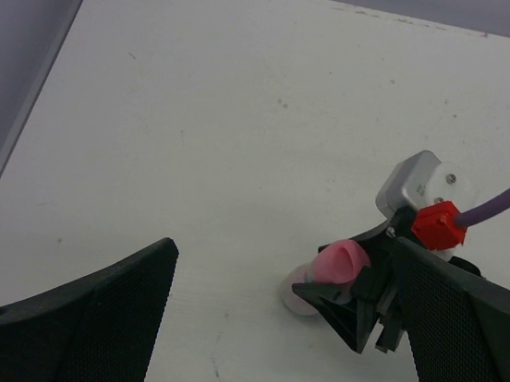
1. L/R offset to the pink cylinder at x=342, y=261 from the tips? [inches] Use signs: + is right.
1.7
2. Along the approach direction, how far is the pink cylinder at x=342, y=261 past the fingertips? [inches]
2.9
